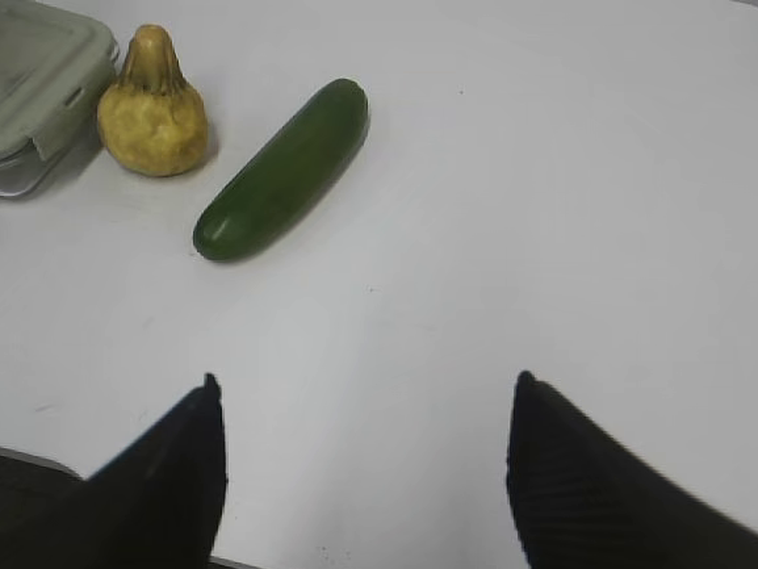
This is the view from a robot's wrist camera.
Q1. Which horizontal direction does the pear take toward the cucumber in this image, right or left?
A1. right

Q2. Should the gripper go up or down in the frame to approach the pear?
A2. up

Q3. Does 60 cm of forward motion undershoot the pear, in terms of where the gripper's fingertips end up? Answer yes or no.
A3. no

